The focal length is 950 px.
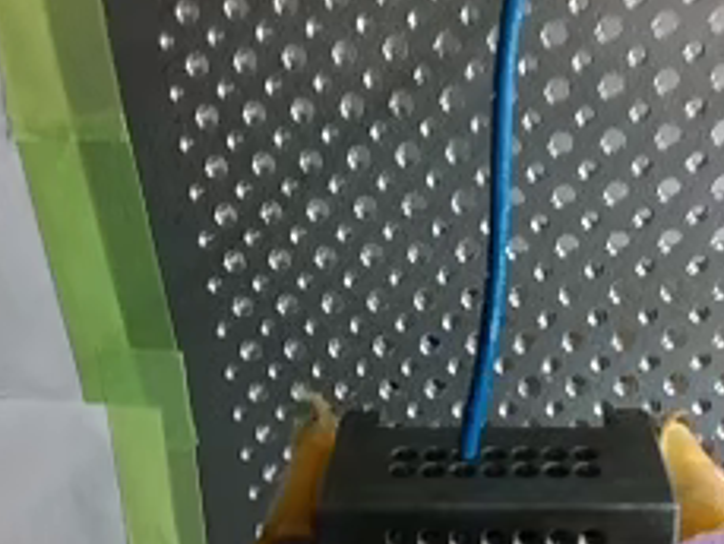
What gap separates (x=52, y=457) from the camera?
46.6 cm

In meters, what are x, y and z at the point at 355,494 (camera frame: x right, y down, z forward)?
(-0.001, 0.025, 0.107)

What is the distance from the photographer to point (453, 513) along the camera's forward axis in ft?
0.340

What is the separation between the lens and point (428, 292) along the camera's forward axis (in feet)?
1.281

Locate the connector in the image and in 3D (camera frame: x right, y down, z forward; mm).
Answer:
(595, 507), at (25, 26, 101)

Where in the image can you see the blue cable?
(494, 238)

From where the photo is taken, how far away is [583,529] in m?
0.102

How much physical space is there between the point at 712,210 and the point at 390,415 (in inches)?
6.29

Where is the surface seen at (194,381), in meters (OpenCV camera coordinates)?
(-0.073, 0.048, 0.430)

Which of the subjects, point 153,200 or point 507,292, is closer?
point 507,292

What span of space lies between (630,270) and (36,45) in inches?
9.93

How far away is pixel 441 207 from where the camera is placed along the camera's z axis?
0.377 m

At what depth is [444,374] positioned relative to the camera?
397mm

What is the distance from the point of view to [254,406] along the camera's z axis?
0.426 metres

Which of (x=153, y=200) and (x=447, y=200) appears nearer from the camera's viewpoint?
(x=447, y=200)

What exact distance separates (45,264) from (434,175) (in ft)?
0.580

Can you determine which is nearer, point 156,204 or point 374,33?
point 374,33

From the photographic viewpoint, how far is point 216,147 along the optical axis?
39.6cm

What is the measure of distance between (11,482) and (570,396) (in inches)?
10.83
